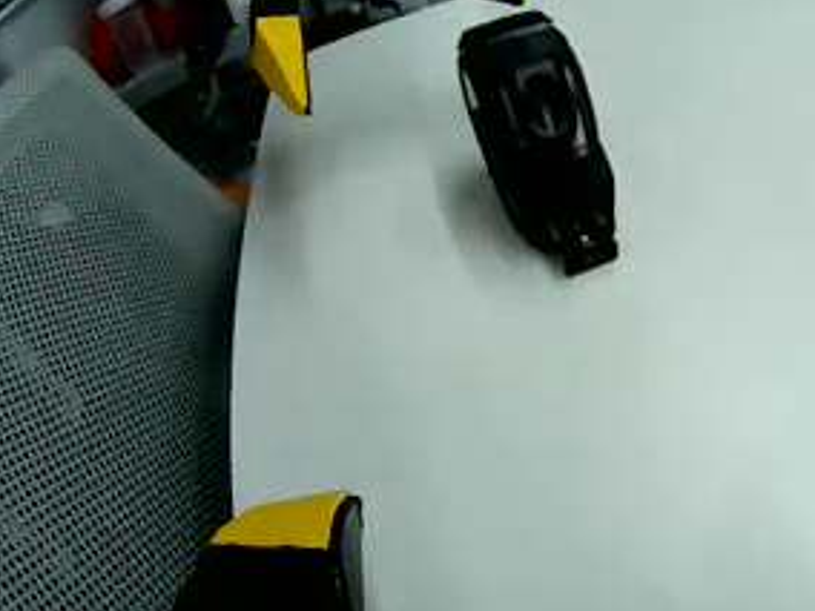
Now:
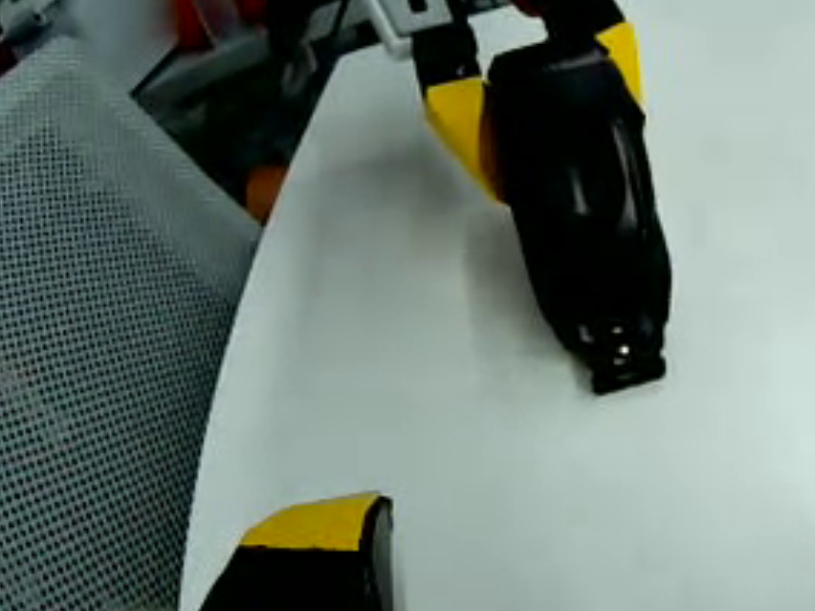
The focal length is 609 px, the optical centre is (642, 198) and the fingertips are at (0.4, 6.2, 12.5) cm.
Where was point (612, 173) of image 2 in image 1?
[567, 106]
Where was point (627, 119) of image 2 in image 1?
[573, 68]
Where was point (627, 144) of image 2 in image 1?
[575, 85]
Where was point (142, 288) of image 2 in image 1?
[142, 272]
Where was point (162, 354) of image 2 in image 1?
[165, 331]
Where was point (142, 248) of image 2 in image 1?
[139, 236]
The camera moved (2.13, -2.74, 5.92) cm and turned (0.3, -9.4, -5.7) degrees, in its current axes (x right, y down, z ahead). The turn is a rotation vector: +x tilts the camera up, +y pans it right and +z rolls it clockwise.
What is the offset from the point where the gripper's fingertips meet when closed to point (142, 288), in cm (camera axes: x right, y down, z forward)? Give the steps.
In image 1: (142, 272)
Lens distortion: too large to triangulate
Depth: about 21.3 cm
Right of the camera: about -23.6 cm
Down from the camera: about 4.3 cm
Offset = (right, down, depth) - fingertips = (-23.6, 4.3, 21.3) - (0.4, 6.2, 12.5) = (-24.0, -1.9, 8.8) cm
Would the fingertips close on that exact spot? no
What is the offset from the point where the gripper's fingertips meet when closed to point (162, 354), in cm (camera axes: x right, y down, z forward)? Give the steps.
In image 1: (165, 331)
Lens distortion: too large to triangulate
Depth: about 20.8 cm
Right of the camera: about -22.0 cm
Down from the camera: about 7.2 cm
Offset = (right, down, depth) - fingertips = (-22.0, 7.2, 20.8) - (0.4, 6.2, 12.5) = (-22.4, 1.0, 8.3) cm
Would the fingertips close on that exact spot? no
